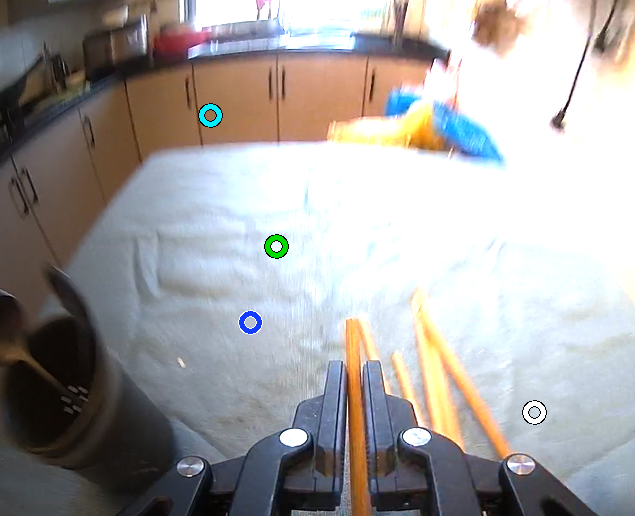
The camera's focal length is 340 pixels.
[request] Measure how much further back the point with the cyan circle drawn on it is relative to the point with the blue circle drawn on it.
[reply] Approx. 1093 mm.
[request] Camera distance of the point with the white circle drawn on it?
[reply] Approx. 203 mm.
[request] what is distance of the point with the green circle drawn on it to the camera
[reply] Approx. 344 mm.
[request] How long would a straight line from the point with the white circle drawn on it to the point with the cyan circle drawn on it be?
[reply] Approx. 1541 mm.
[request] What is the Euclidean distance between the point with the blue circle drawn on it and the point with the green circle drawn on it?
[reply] Approx. 96 mm.
